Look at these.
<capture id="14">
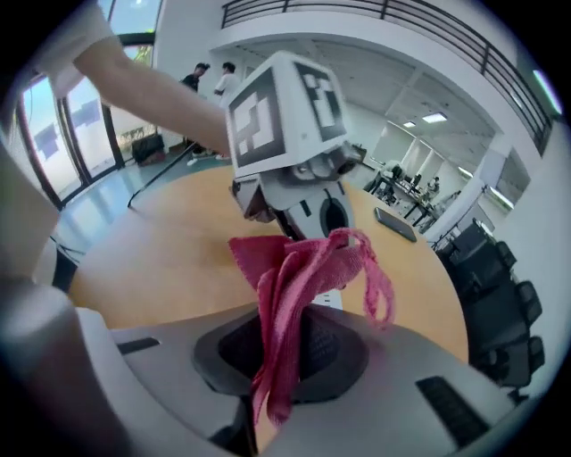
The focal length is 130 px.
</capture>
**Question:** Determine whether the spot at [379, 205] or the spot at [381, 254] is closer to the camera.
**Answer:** The spot at [381, 254].

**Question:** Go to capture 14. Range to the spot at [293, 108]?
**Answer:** About 70 mm.

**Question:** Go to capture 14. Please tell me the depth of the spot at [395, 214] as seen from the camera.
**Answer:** About 440 mm.

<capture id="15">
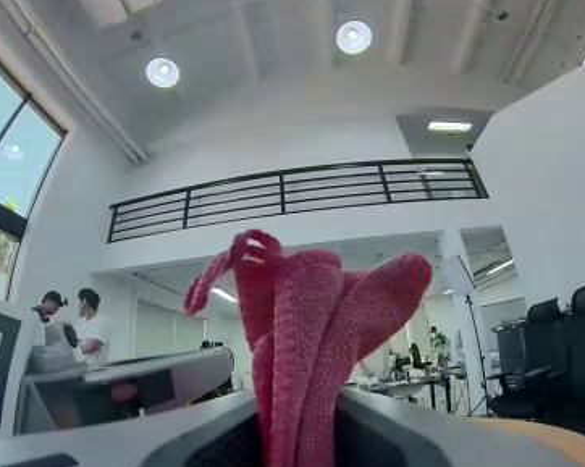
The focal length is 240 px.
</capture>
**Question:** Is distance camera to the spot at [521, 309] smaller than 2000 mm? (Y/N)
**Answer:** N.

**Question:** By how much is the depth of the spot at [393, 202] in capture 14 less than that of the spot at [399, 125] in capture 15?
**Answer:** 2454 mm.

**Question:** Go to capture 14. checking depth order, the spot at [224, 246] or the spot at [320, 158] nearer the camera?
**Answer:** The spot at [320, 158].

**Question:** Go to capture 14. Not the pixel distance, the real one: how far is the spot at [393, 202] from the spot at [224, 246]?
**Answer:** About 2686 mm.

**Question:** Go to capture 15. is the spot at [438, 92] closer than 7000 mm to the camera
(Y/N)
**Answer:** Y.

